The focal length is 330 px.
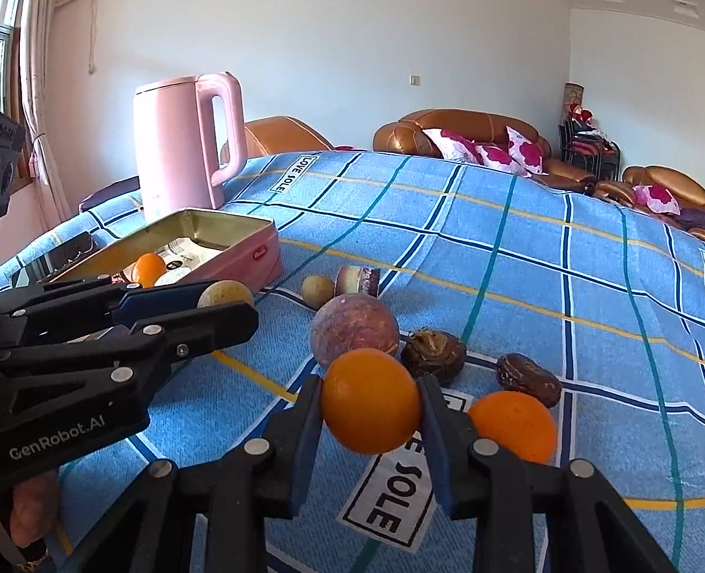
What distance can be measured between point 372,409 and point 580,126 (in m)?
4.192

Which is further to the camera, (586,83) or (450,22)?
(586,83)

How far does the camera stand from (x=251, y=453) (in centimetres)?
7.3

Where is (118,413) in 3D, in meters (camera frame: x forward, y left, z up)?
(0.068, 0.064, -0.034)

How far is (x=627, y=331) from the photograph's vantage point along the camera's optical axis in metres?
0.204

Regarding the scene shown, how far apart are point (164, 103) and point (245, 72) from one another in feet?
6.673

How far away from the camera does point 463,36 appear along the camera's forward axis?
2321 mm

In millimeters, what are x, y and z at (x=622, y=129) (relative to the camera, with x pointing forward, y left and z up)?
(2621, -3217, 1954)

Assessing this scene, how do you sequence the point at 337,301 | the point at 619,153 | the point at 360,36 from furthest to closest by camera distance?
the point at 619,153
the point at 360,36
the point at 337,301

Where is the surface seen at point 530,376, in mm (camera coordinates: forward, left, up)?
(151, -94, -47)

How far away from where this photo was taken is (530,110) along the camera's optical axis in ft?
9.879

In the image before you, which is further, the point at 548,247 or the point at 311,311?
the point at 548,247

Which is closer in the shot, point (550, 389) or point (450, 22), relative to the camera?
point (550, 389)

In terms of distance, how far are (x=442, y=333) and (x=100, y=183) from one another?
99.07 inches

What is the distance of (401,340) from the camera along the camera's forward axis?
0.208m

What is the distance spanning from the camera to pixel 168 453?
0.137 m

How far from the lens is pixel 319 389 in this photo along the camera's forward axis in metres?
0.111

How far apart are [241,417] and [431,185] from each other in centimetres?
35.7

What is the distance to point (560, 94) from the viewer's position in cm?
310.0

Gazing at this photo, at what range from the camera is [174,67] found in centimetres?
162.1

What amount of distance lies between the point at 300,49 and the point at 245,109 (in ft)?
2.014

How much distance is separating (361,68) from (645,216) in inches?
98.99

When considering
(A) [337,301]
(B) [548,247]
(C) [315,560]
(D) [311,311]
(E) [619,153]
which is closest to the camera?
(C) [315,560]
